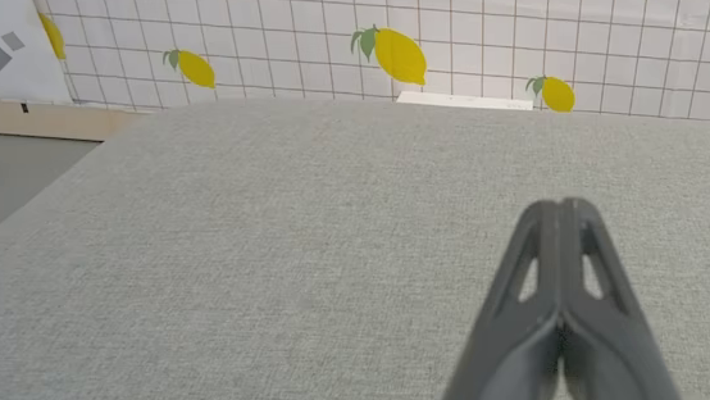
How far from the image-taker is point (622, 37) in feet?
2.882

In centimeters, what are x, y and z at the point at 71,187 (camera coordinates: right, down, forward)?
(-17.5, -0.9, 46.3)

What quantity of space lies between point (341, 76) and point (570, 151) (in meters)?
0.692

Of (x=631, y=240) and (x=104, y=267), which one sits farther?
(x=104, y=267)

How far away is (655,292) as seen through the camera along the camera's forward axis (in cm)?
27.9

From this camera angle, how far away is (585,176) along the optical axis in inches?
14.78

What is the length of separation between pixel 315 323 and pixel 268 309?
1.06 inches

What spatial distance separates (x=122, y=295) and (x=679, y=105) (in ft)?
2.784

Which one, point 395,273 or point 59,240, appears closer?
point 395,273

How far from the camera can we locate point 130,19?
1106 millimetres

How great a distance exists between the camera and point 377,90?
1.050m

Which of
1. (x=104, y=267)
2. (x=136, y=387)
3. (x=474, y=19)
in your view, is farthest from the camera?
(x=474, y=19)

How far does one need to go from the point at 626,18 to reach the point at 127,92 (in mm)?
841

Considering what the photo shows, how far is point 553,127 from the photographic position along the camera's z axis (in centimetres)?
43.9

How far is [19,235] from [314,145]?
173mm

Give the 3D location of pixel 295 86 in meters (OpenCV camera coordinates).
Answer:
(-0.089, -0.188, 1.074)

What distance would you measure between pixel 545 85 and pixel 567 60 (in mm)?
54

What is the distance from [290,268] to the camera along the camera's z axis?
338 millimetres

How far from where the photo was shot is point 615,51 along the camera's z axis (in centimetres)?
89.5

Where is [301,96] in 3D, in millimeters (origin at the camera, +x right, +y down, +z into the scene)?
(-80, -173, 1084)

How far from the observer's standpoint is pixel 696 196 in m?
0.342

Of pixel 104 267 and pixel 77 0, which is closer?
pixel 104 267

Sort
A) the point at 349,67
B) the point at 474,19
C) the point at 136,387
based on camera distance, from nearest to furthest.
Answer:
the point at 136,387, the point at 474,19, the point at 349,67
